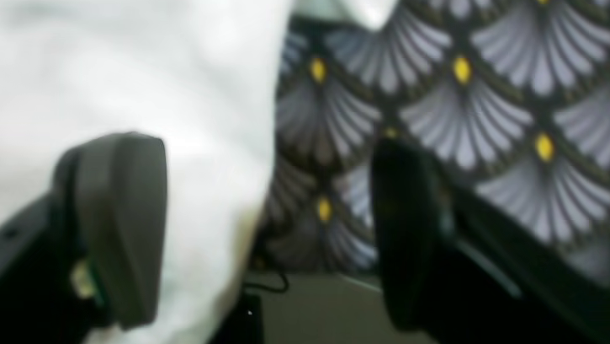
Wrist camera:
Checking: how far is pixel (375, 50) from my camera right now?
Its depth is about 13.4 cm.
Checking: how far is pixel (549, 57) from my camera right now?
Its depth is about 12.8 cm.
Checking: how far is pixel (7, 52) from my camera right now?
Its depth is about 14.0 cm.
Checking: how far is pixel (325, 192) from my camera right now?
Its depth is about 13.7 cm.
